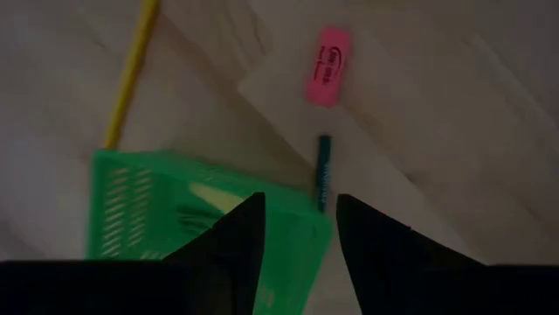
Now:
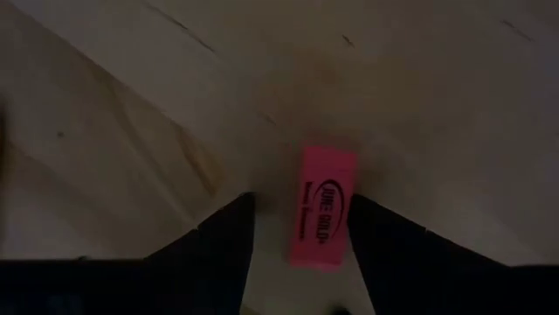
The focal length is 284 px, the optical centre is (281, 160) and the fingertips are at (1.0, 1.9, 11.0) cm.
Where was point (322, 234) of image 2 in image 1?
[326, 79]
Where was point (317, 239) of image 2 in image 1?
[323, 82]
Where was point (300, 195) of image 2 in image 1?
[317, 53]
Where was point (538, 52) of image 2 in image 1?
out of view
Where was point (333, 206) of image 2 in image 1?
[334, 63]
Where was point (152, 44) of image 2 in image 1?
out of view
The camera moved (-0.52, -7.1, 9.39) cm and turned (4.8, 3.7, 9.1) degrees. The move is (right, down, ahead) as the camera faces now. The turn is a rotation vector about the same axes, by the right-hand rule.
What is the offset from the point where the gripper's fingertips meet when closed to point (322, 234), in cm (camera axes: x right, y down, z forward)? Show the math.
In image 1: (326, 79)
Lens distortion: small
Without the rotation = (326, 79) rotated by (-4.8, -3.7, -9.1) degrees = (296, 100)
Parallax in y = 100 - 234 = -134 px
Pixels from centre = 100 - 160 = -60 px
Depth = (focal length * move down - pixels from centre * move ahead) / parallax = (284 * (-7.1) - (-60) * 9.39) / (-134) = (-2016.4 - (-563.4)) / (-134) = -1453 / (-134) = 10.8 cm
Right of the camera = (x - centre x) * depth / focal length = (322 - 281) * 10.8 / 284 = 1.6 cm
Down from the camera = (y - centre y) * depth / focal length = (234 - 160) * 10.8 / 284 = 2.8 cm
From the fingertips = (right, down, depth) - fingertips = (1.6, 2.8, 10.8) - (1.0, 1.9, 11.0) = (0.6, 0.9, -0.2) cm
Would closing now pinch that exact spot? yes
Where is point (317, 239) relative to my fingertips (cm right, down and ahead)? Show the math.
In image 1: (323, 82)
Lens distortion: small
Without the rotation = (323, 82) rotated by (-4.8, -3.7, -9.1) degrees = (293, 103)
Parallax in y = 103 - 239 = -136 px
Pixels from centre = 103 - 160 = -57 px
Depth = (focal length * move down - pixels from centre * move ahead) / parallax = (284 * (-7.1) - (-57) * 9.39) / (-136) = (-2016.4 - (-535.23)) / (-136) = -1481.17 / (-136) = 10.9 cm
Right of the camera = (x - centre x) * depth / focal length = (317 - 281) * 10.9 / 284 = 1.4 cm
Down from the camera = (y - centre y) * depth / focal length = (239 - 160) * 10.9 / 284 = 3.0 cm
From the fingertips = (right, down, depth) - fingertips = (1.4, 3.0, 10.9) - (1.0, 1.9, 11.0) = (0.4, 1.1, -0.1) cm
Would closing now pinch that exact spot? maybe
